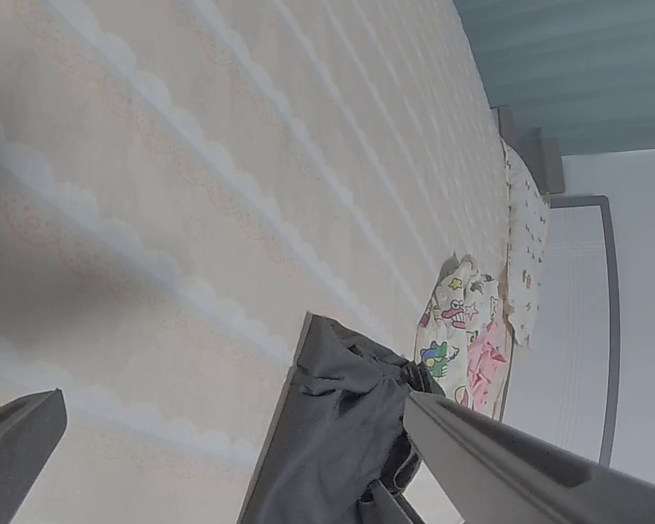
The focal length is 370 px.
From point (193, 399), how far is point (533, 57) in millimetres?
1841

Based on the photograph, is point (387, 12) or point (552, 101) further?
point (552, 101)

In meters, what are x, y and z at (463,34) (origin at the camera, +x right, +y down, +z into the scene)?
(0.471, -0.700, 1.052)

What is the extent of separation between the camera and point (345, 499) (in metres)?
0.35

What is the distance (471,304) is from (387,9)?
0.46m

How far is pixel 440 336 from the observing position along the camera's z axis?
0.53 meters

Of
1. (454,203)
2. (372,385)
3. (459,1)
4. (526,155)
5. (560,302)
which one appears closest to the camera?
(372,385)

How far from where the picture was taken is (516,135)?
1.85 metres

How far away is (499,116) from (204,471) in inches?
77.25

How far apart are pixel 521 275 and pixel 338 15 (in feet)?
3.78

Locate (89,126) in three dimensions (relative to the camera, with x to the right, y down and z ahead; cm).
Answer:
(-10.9, -6.3, 14.0)

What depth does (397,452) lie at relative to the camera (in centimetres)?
42.3

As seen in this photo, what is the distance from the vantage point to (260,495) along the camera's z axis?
0.798ft

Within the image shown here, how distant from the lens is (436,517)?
775mm

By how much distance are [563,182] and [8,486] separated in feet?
6.99

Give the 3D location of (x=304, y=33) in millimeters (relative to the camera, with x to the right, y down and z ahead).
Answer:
(-12, -198, 287)

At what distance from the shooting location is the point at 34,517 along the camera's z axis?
0.387 ft

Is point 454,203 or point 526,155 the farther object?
point 526,155

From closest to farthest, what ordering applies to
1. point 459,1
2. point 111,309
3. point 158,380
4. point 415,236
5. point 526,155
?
1. point 111,309
2. point 158,380
3. point 415,236
4. point 459,1
5. point 526,155

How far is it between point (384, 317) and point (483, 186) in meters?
0.74

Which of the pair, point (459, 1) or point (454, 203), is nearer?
point (454, 203)

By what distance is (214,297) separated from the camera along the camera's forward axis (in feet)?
0.70

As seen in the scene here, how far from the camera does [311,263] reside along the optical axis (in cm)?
29.9
